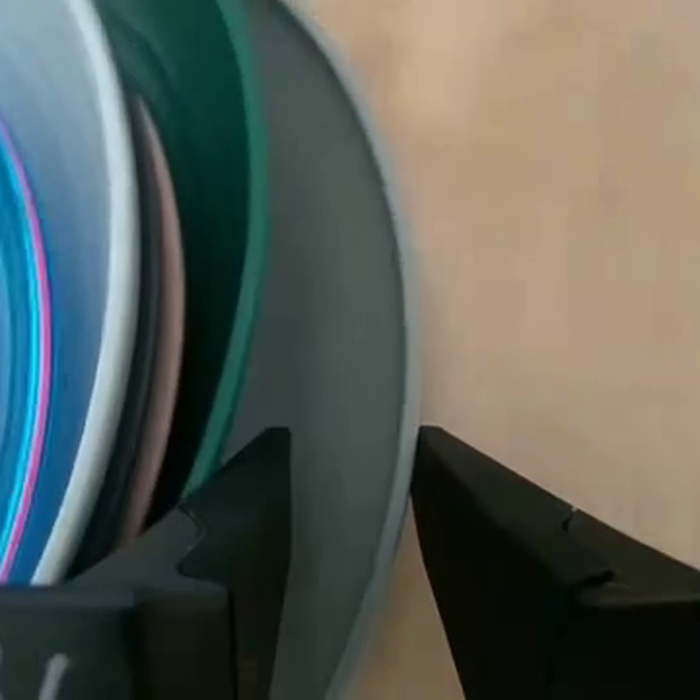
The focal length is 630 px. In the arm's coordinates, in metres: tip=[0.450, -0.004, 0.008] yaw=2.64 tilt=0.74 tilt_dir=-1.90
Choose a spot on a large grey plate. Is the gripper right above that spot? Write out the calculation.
Large grey plate: pixel (333, 362)
Where the gripper would land: (355, 475)
Error right in the image ≈ -0.003 m
Error up in the image ≈ 0.022 m
Image right, in the arm's axes = (cos(yaw), sin(yaw)) = (cos(2.64), sin(2.64)) = (-0.877, 0.481)
Image up, in the arm's axes = (-sin(yaw), cos(yaw)) = (-0.481, -0.877)
Move = error right · image right + error up · image up = -0.003 · (-0.877, 0.481) + 0.022 · (-0.481, -0.877) = (-0.008, -0.021) m
Goal = tip + move = (0.450, -0.004) + (-0.008, -0.021) = (0.442, -0.025) m
Distance to move = √((-0.008)² + (-0.021)²) = 0.022 m
Lined up (within 0.02 m)? 0.022 ≥ 0.02, so no
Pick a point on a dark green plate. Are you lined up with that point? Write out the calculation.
Dark green plate: pixel (177, 37)
Where the gripper would land: (355, 475)
Error right in the image ≈ -0.033 m
Error up in the image ≈ 0.091 m
Image right, in the arm's axes = (cos(yaw), sin(yaw)) = (cos(2.64), sin(2.64)) = (-0.877, 0.481)
Image up, in the arm's axes = (-sin(yaw), cos(yaw)) = (-0.481, -0.877)
Move = error right · image right + error up · image up = -0.033 · (-0.877, 0.481) + 0.091 · (-0.481, -0.877) = (-0.015, -0.096) m
Goal = tip + move = (0.450, -0.004) + (-0.015, -0.096) = (0.435, -0.100) m
Distance to move = √((-0.015)² + (-0.096)²) = 0.097 m
Lined up (within 0.02 m)? 0.097 ≥ 0.02, so no
